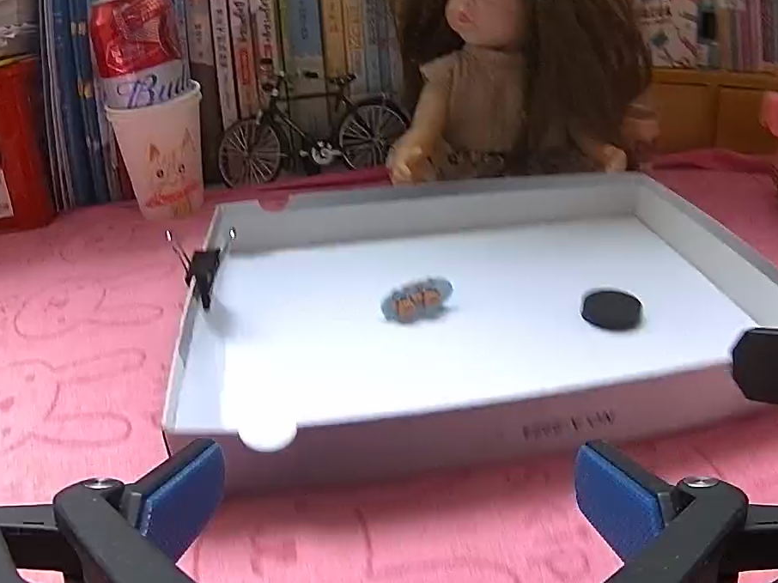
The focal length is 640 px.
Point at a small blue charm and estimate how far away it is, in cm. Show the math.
Position in the image: (416, 300)
Endpoints: (381, 309), (451, 293)
Apparent size = sqrt((451 - 381)**2 + (309 - 293)**2) = 72 px
Real size ~ 3.8 cm
Depth = focal length * real size / apparent size = 640 * 3.8 / 72 = 33.8 cm
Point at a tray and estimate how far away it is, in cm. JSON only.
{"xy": [493, 429], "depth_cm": 22.8}
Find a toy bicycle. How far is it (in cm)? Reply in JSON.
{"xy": [313, 138], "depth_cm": 54.9}
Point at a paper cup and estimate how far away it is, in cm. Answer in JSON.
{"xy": [154, 157], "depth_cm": 45.3}
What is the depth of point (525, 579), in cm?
19.3
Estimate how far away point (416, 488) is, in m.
0.231
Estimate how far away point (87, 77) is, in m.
0.471
